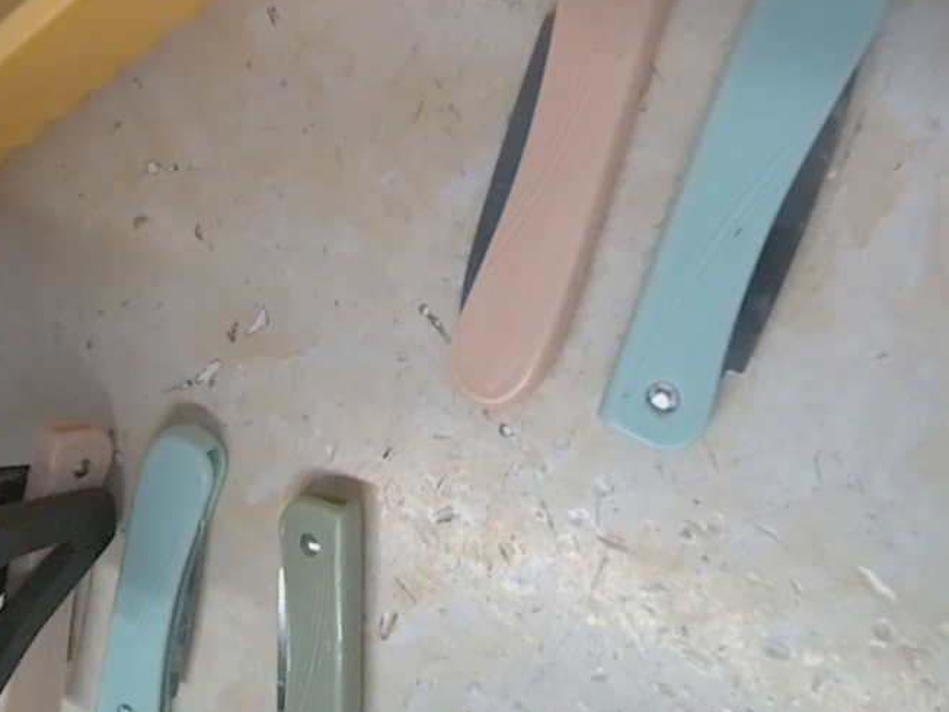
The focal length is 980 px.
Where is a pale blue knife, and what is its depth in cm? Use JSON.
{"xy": [737, 219], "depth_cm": 19.0}
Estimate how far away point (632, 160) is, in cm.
20.5
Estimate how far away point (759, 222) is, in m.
0.189
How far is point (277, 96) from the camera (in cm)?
23.9
